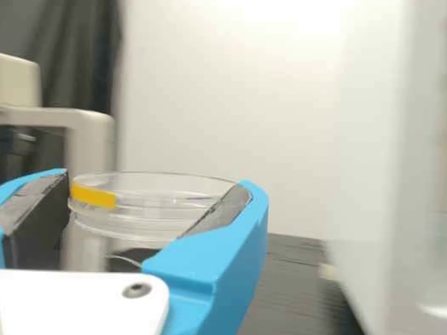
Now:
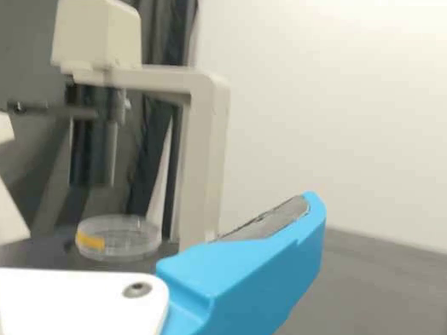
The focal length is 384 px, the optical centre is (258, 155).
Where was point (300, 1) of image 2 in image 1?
[214, 28]
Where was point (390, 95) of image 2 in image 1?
[297, 109]
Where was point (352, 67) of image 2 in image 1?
[264, 86]
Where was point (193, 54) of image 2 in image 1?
[119, 78]
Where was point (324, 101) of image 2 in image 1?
[242, 117]
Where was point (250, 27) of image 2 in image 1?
[171, 52]
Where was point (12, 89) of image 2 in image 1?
out of view
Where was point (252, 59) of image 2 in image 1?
[174, 81]
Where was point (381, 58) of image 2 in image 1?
[288, 77]
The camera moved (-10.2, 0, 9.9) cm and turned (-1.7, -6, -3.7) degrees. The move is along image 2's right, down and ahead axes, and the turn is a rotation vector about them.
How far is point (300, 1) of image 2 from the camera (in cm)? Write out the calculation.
Match in image 1: (214, 28)
Lens distortion: small
Corrected for the turn = (214, 28) rotated by (1.7, 6, 3.7) degrees = (263, 15)
Shift in x = 263 - 300 = -37 px
Pixels from centre = 263 - 258 = 5 px
Depth = (focal length * move right - pixels from centre * move ahead) / shift = (384 * (-10.2) - 5 * 9.9) / (-37) = (-3916.8 - 49.5) / (-37) = -3966.3 / (-37) = 107.2 cm
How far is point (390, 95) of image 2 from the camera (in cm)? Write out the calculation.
Match in image 1: (297, 109)
Lens distortion: small
Corrected for the turn = (297, 109) rotated by (1.7, 6, 3.7) degrees = (342, 101)
Shift in x = 342 - 390 = -48 px
Pixels from centre = 342 - 258 = 84 px
Depth = (focal length * move right - pixels from centre * move ahead) / shift = (384 * (-10.2) - 84 * 9.9) / (-48) = (-3916.8 - 831.6) / (-48) = -4748.4 / (-48) = 98.9 cm
